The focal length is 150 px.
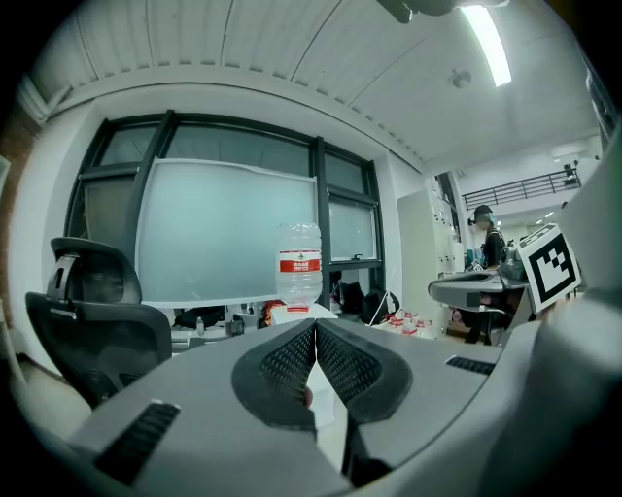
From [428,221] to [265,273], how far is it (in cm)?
165.7

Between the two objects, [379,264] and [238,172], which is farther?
[379,264]

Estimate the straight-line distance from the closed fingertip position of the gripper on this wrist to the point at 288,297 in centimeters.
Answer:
62.3

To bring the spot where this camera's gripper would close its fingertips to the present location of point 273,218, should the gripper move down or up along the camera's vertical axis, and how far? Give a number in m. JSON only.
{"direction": "up", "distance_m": 0.331}

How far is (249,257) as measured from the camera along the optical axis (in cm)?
114.1

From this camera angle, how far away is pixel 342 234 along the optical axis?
1.574 metres

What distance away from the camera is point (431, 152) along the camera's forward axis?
1.811 meters

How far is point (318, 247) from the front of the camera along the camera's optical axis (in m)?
0.718

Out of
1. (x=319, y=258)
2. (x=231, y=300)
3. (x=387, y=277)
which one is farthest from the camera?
(x=387, y=277)

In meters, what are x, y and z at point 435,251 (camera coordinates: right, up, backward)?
(1.218, -0.015, -1.226)

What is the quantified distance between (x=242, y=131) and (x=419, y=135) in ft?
7.571

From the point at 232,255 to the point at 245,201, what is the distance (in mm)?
468

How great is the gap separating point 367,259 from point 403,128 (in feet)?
6.117

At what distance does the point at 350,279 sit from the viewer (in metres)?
1.836

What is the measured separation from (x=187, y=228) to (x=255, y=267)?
0.623m

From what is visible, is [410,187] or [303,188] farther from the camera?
[410,187]

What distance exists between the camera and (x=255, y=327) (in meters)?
1.167

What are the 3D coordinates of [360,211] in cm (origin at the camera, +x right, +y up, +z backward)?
(57.1, 48.5, -173.6)

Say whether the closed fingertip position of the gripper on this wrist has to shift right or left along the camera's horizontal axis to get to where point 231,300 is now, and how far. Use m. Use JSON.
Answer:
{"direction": "left", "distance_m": 0.646}

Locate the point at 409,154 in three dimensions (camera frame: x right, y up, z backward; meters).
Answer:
(1.545, 1.544, -1.883)

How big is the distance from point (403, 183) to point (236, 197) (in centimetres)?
204.9

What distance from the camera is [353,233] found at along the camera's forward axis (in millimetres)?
1651

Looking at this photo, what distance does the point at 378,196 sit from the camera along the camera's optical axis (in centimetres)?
179.4

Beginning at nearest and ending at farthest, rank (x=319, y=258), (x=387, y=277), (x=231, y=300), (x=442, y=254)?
(x=319, y=258) → (x=231, y=300) → (x=442, y=254) → (x=387, y=277)

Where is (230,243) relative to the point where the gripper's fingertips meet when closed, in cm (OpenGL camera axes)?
(-66.4, 11.1, -97.1)

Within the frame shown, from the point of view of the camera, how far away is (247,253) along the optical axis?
1.135m

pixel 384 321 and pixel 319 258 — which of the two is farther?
pixel 384 321
